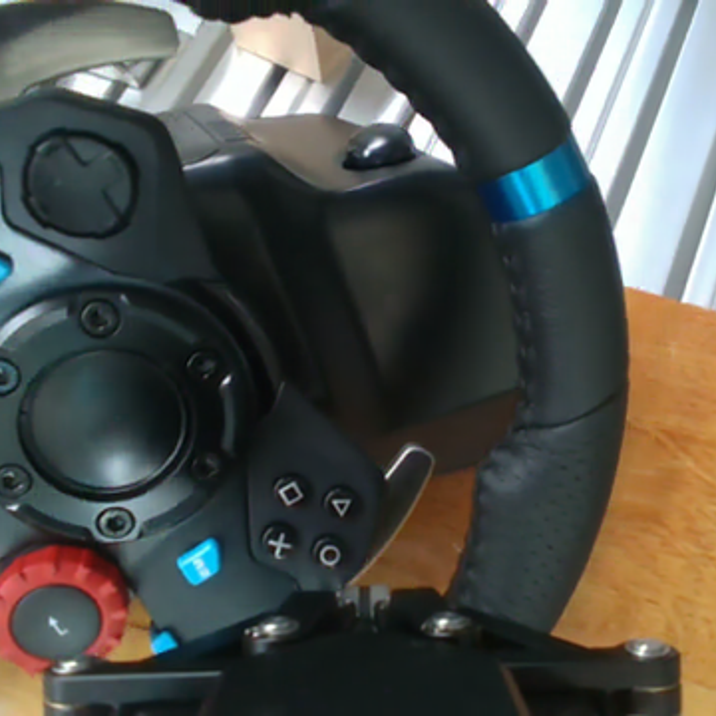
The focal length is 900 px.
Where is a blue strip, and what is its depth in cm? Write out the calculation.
Pixel: (532, 189)
Edges: (492, 213), (583, 159)
Size in pixels = sqrt((583 - 492)**2 + (213 - 159)**2) = 106 px
Physical size ~ 2.3 cm
Depth = focal length * physical size / size in pixels = 900 * 2.3 / 106 = 19.5 cm
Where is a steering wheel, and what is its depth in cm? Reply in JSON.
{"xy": [557, 378], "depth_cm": 22.3}
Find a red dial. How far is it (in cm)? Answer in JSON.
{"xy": [58, 609], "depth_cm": 22.7}
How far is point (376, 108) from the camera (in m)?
0.491
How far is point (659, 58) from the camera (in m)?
0.495
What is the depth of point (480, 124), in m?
0.195
